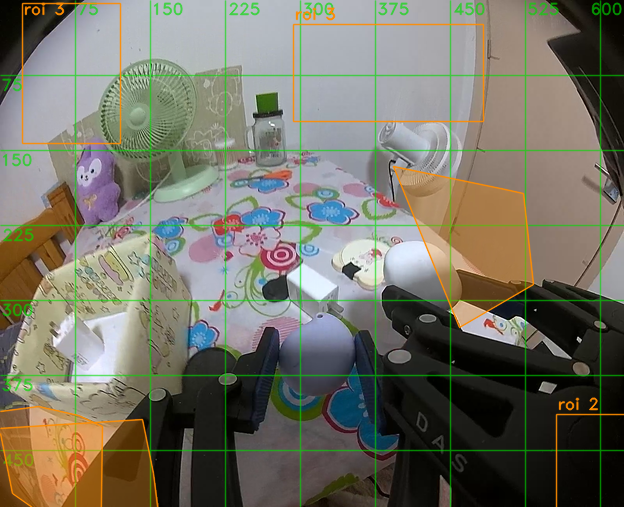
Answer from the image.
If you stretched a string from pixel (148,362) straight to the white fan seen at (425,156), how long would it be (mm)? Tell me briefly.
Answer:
approx 833 millimetres
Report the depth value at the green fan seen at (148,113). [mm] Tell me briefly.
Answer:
Somewhere near 275 millimetres.
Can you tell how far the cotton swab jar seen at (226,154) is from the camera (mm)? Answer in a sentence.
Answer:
That's 529 millimetres.
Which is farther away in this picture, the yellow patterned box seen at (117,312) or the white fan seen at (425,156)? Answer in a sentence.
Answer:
The white fan is deeper.
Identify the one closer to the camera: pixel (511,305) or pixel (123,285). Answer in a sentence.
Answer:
Pixel (511,305) is the nearer one.
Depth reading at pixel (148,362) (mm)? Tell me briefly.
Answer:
Looks like 124 millimetres.
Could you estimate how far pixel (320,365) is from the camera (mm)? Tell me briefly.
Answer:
Approximately 108 millimetres.
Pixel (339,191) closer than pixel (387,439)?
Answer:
No.
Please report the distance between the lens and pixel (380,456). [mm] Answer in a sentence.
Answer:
The depth is 143 millimetres.
